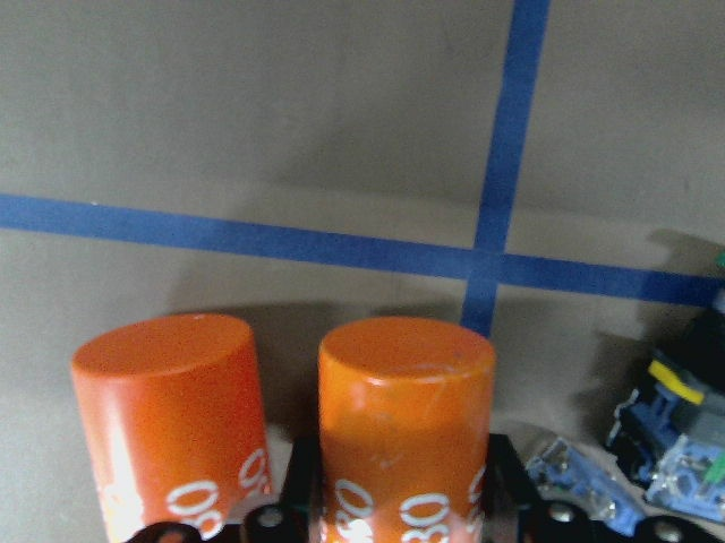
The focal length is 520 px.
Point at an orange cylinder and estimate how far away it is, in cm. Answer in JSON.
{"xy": [170, 396], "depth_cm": 12.1}
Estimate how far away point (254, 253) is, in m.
0.16
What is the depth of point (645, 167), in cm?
15.8
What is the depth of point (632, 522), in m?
0.15
